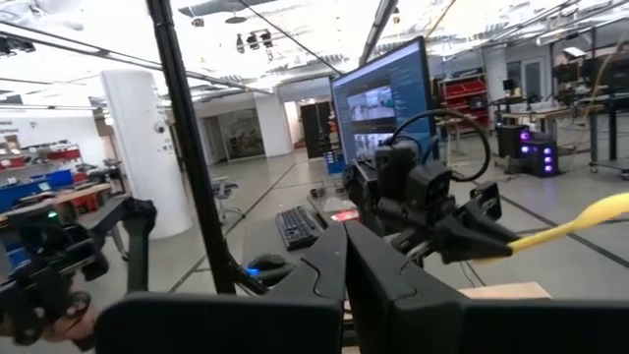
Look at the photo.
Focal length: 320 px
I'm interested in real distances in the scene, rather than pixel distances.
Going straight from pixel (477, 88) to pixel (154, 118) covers 5.15 m.
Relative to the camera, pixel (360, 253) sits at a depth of 0.08 m.
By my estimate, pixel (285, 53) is 5.28 m from the camera.
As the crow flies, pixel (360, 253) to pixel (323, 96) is 6.04 m.
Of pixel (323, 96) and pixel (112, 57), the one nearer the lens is pixel (112, 57).
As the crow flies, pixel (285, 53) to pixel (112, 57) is 2.66 m.
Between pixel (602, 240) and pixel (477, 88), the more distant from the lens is pixel (477, 88).
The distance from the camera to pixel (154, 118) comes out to 4.10 m.
